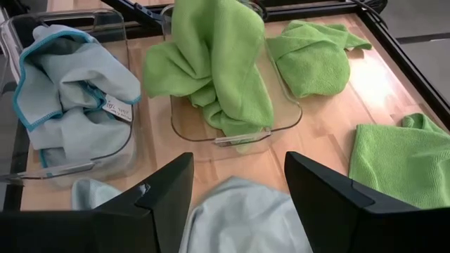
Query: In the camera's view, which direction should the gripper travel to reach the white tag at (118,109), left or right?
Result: left
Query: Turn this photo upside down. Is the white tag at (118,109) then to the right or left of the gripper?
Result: right
